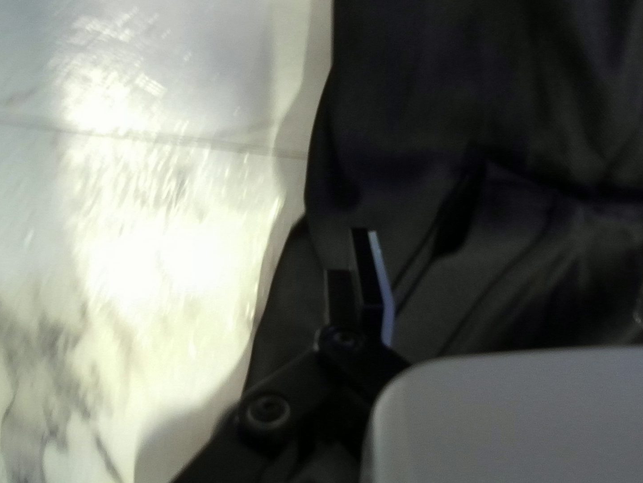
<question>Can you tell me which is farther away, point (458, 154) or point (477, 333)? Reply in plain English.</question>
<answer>Farther: point (477, 333)</answer>
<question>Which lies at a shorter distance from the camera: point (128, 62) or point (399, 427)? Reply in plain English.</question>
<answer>Point (399, 427).</answer>
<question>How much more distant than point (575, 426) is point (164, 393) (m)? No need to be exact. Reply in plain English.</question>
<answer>Estimated 0.15 meters.</answer>
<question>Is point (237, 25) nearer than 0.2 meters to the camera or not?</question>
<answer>yes</answer>
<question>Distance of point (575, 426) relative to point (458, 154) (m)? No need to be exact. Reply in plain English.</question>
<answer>Just about 0.12 meters.</answer>
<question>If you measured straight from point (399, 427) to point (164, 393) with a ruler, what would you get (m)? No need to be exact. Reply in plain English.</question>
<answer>Best guess: 0.18 meters.</answer>
